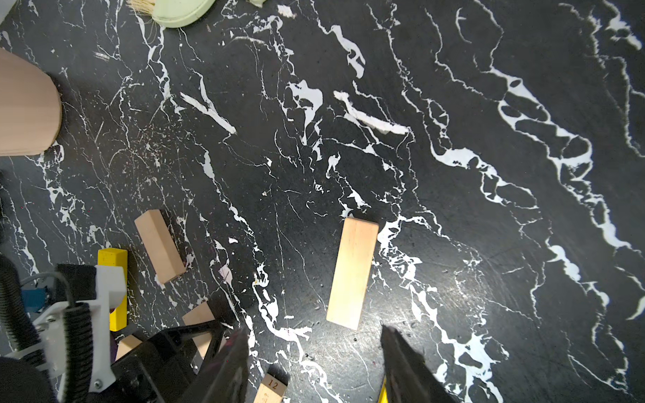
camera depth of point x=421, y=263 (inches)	8
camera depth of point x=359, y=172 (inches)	9
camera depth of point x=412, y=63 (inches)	8
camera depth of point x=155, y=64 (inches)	10
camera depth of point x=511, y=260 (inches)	8
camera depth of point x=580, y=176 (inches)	7
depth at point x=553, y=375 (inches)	7
